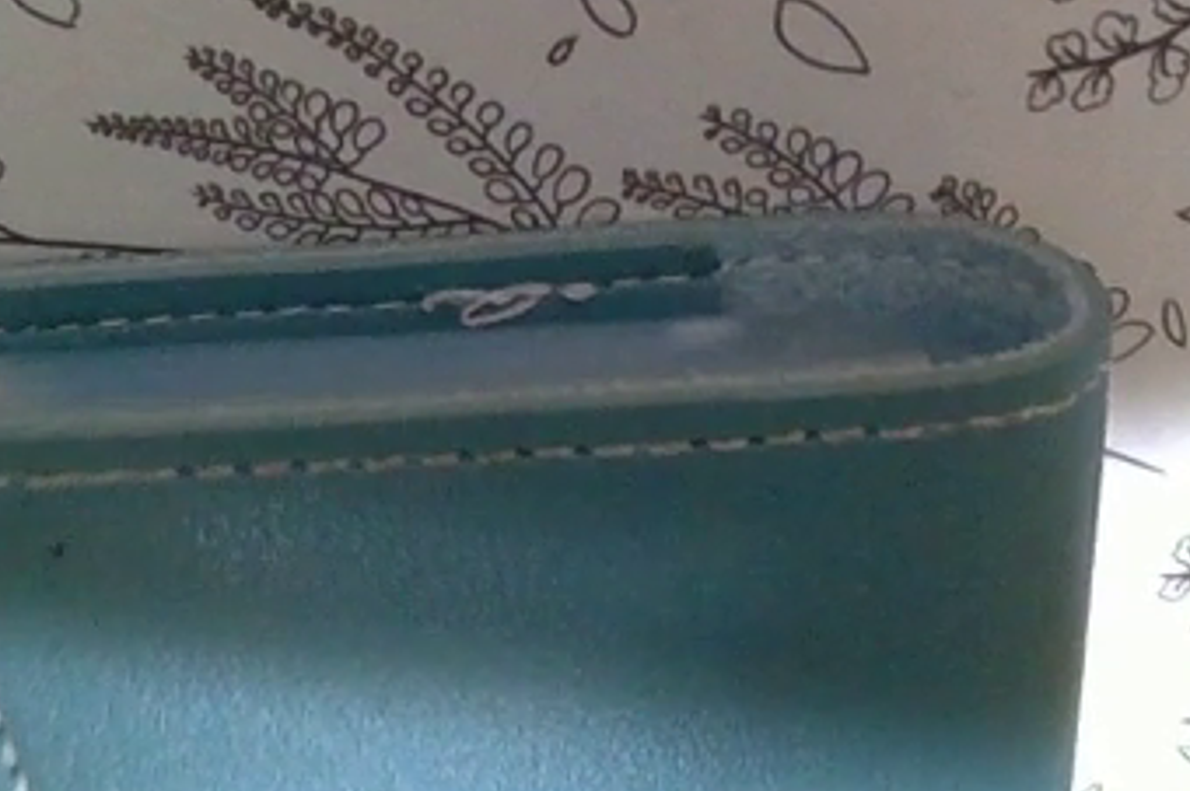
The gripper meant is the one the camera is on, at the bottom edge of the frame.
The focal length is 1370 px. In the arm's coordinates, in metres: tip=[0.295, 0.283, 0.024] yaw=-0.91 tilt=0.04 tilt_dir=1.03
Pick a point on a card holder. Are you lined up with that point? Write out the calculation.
Card holder: pixel (502, 652)
Spot straight below the gripper: (650, 754)
Offset right in the picture ≈ -0.008 m
Offset up in the picture ≈ 0.018 m
Picture right, in the arm's axes = (cos(yaw), sin(yaw)) = (cos(-0.91), sin(-0.91)) = (0.614, -0.790)
Picture up, in the arm's axes = (-sin(yaw), cos(yaw)) = (0.790, 0.614)
Move = offset right · picture right + offset up · picture up = -0.008 · (0.614, -0.790) + 0.018 · (0.790, 0.614) = (0.009, 0.017) m
Goal = tip + move = (0.295, 0.283) + (0.009, 0.017) = (0.304, 0.300) m
Length of the move = √(0.009² + 0.017²) = 0.019 m
Lined up (within 0.02 m)? 0.019 < 0.02, so yes
